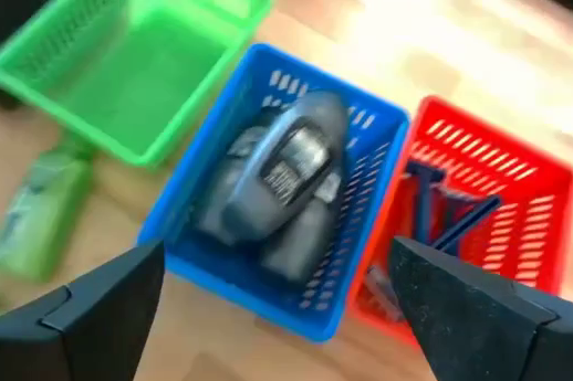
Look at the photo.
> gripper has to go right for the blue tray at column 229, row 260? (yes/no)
no
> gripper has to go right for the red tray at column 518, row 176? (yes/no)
yes
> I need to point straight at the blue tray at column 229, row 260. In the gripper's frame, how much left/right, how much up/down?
left 0.024 m, then down 0.058 m
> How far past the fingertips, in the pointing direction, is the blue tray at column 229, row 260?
0.101 m
